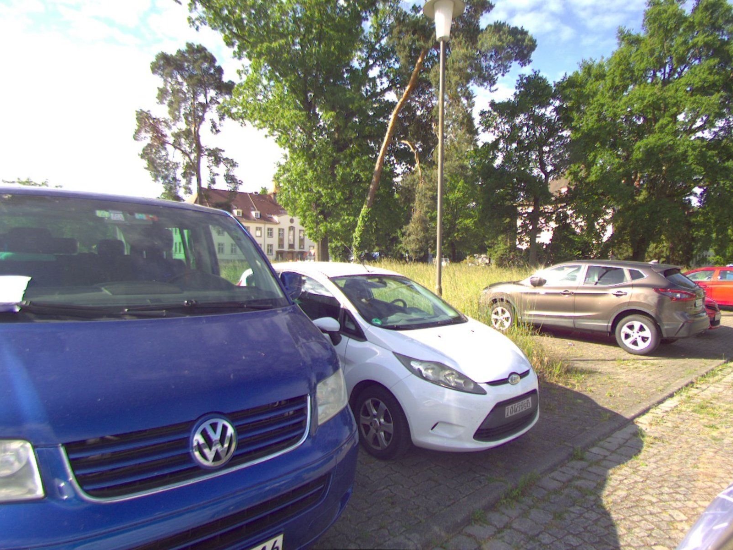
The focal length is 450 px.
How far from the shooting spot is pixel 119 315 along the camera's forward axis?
2.00m

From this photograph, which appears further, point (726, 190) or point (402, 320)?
point (726, 190)

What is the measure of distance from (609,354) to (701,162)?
1539 inches

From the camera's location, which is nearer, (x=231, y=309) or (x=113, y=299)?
(x=113, y=299)

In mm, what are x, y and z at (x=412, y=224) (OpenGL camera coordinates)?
(3136, 3274, -30654)

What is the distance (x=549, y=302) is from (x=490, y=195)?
31752 millimetres

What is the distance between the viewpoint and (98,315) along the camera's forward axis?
6.63 ft

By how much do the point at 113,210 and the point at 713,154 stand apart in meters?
48.8

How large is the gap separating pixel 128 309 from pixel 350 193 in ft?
115

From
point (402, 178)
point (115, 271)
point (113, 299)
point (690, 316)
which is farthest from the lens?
point (402, 178)

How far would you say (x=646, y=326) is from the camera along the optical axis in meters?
7.82

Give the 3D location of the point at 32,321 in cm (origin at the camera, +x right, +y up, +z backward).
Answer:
(-134, -18, -183)

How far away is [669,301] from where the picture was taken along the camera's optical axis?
7557 mm

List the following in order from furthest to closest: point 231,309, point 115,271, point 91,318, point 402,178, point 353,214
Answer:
point 353,214, point 402,178, point 115,271, point 231,309, point 91,318

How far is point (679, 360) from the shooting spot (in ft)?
24.2

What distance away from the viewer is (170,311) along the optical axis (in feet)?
6.97

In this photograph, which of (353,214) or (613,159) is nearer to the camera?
(353,214)

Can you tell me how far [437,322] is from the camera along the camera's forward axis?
4.10 meters

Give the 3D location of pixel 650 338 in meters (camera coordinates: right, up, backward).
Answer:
(4.87, -1.06, -7.81)

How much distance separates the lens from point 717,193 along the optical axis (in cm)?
3982

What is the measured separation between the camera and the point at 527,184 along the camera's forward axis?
38.0 metres

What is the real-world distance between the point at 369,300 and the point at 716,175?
47.7 metres

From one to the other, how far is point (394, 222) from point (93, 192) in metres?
34.2
